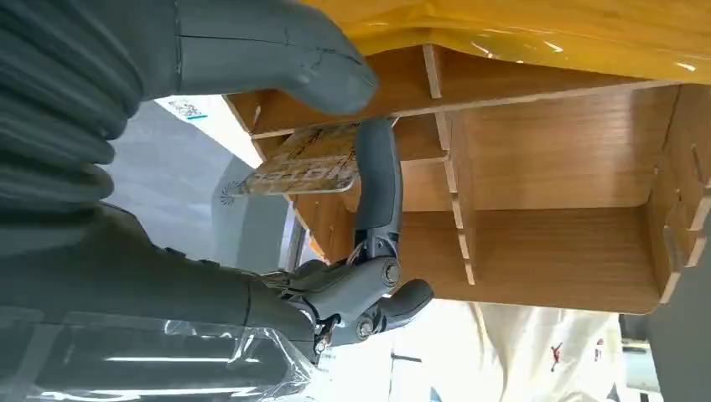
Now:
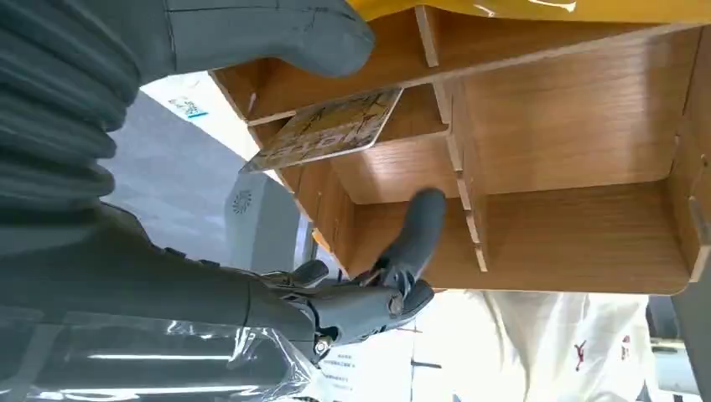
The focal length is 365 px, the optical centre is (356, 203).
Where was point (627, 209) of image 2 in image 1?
[607, 232]
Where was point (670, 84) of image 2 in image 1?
[652, 121]
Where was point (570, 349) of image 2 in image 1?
[547, 350]
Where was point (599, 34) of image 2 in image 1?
[592, 83]
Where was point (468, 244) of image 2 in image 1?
[458, 258]
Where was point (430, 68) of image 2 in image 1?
[433, 99]
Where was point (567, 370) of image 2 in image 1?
[542, 370]
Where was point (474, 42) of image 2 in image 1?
[476, 78]
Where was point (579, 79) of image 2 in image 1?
[571, 111]
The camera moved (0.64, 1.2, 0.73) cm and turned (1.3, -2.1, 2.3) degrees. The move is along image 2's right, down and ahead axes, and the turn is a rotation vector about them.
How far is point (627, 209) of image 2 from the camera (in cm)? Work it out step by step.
Same point in image 1: (607, 232)
Lens distortion: small
Corrected for the turn = (607, 232) rotated by (-1.3, 2.1, -2.3) degrees = (629, 231)
Shift in y = 231 - 209 = 22 px
Pixels from centre = 231 - 203 = 28 px
Depth = (focal length * move down - pixels from centre * move ahead) / shift = (365 * 1.2 - 28 * 0.73) / 22 = (438 - 20.44) / 22 = 417.56 / 22 = 19.0 cm
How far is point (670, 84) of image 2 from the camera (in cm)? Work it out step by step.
Same point in image 1: (652, 121)
Lens distortion: small
Corrected for the turn = (652, 121) rotated by (-1.3, 2.1, -2.3) degrees = (670, 115)
Shift in y = 115 - 84 = 31 px
Pixels from centre = 115 - 203 = -88 px
Depth = (focal length * move down - pixels from centre * move ahead) / shift = (365 * 1.2 - (-88) * 0.73) / 31 = (438 - (-64.24)) / 31 = 502.24 / 31 = 16.2 cm
